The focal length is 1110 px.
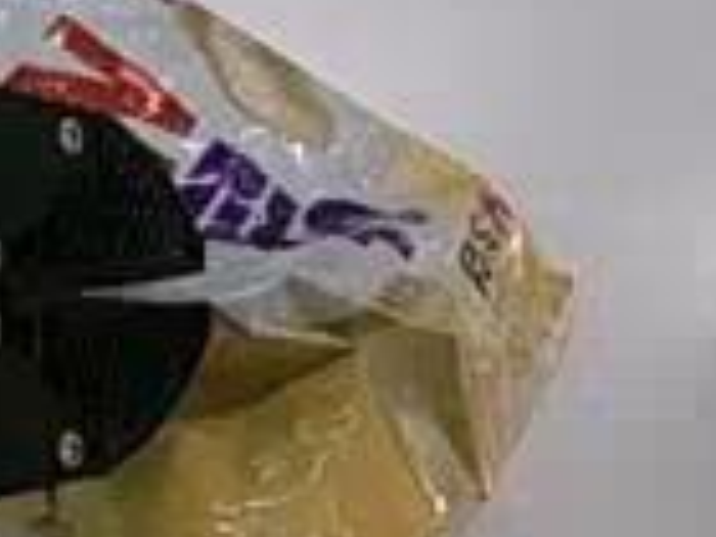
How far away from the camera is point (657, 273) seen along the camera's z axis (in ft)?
1.582

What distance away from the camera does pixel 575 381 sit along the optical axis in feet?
1.388

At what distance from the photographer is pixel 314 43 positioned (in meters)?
0.407

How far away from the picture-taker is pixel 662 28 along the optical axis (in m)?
0.569

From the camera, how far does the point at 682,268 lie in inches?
19.55

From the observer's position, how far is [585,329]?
17.27 inches

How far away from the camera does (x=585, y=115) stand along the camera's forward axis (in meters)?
0.495
